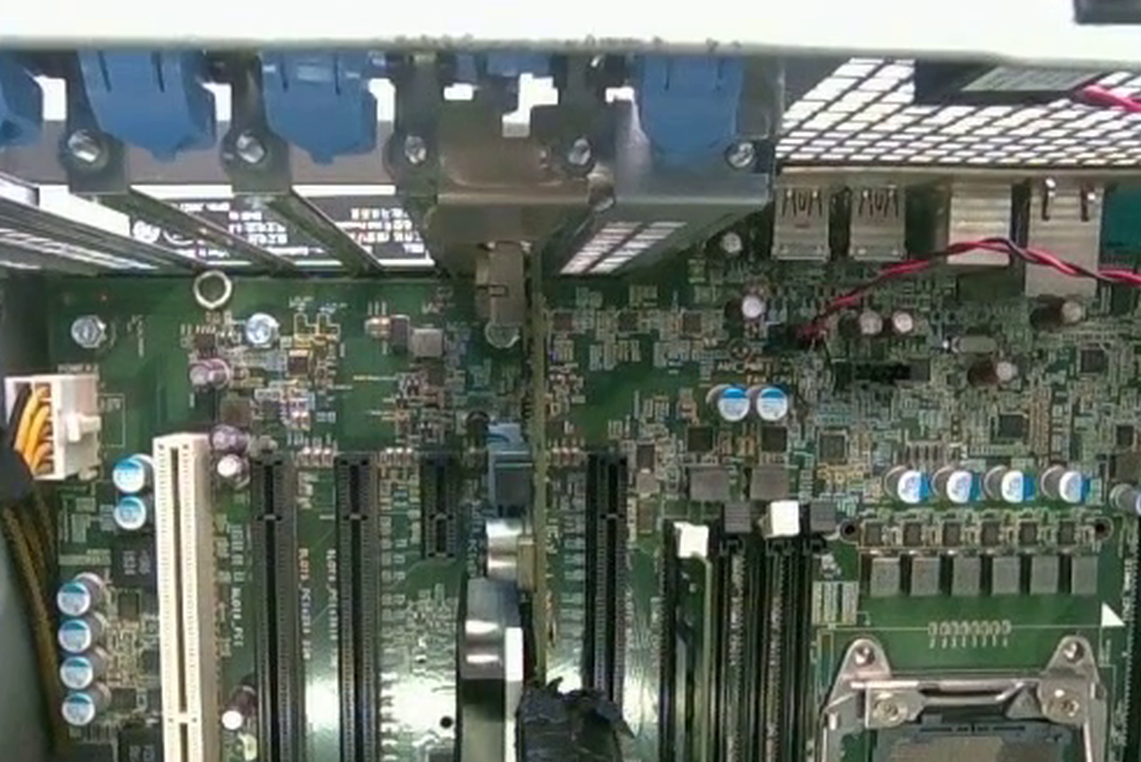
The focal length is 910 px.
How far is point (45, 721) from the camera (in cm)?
22.8
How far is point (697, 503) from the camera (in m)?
0.23
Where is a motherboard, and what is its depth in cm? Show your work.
Position in the image: (781, 519)
Edge pixels: (62, 541), (1140, 569)
Apparent size = sqrt((1140 - 62)^2 + (569 - 541)^2) = 1078 px
Physical size: about 27.5 cm
Distance from the camera = focal length * physical size / apparent size = 910 * 27.5 / 1078 = 23.2 cm
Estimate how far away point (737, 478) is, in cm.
22.9
